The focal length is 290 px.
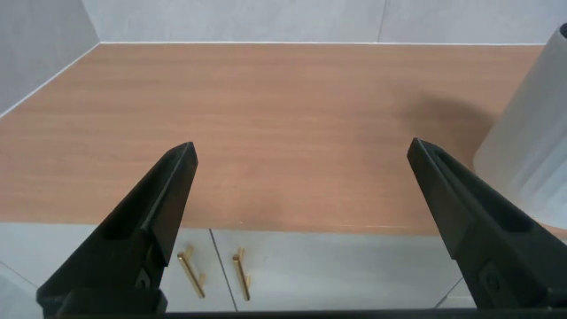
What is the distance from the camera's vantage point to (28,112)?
0.56 m

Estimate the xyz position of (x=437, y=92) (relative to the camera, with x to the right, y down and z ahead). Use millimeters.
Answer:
(328, -148, 612)

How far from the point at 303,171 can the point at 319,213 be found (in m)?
0.08

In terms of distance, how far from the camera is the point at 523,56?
2.438 feet

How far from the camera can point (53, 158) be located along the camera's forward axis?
46.4 cm

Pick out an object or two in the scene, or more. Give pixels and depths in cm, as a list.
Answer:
- white ribbed wall (532, 142): 33.7 cm

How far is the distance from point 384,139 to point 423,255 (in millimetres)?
194

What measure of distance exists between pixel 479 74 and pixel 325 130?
446 mm

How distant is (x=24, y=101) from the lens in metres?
0.59

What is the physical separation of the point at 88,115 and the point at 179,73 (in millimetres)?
217

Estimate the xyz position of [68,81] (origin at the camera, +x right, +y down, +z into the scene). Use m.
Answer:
(-0.489, -0.184, 0.649)

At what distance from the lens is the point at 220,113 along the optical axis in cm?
55.1

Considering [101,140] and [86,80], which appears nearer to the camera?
[101,140]

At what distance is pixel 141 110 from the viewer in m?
0.56

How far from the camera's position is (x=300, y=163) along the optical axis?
452 millimetres

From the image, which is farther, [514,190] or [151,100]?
[151,100]

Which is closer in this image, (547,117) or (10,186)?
(547,117)

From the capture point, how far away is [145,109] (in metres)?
0.56
